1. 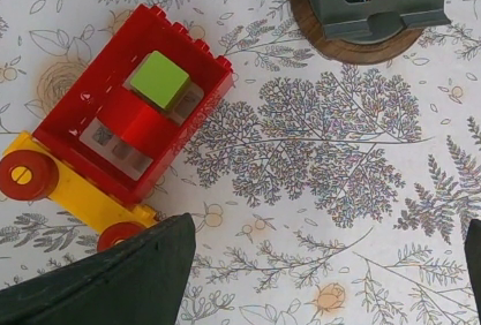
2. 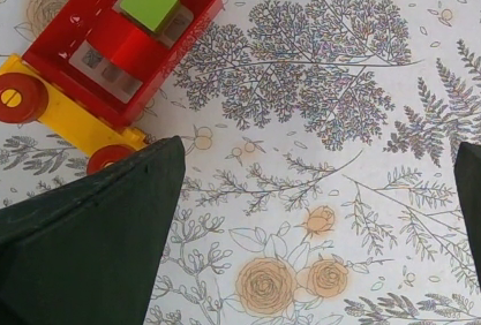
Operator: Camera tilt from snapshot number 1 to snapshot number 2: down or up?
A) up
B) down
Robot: B)
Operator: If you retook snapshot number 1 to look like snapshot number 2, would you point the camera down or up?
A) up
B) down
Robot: B)
